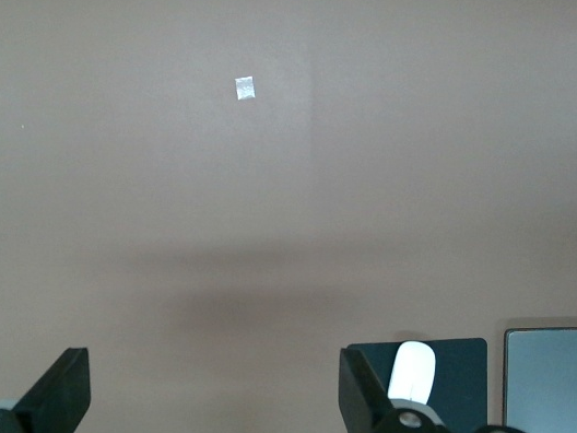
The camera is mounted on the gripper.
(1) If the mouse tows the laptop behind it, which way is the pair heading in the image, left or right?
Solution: left
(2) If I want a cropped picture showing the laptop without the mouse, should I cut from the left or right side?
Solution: left
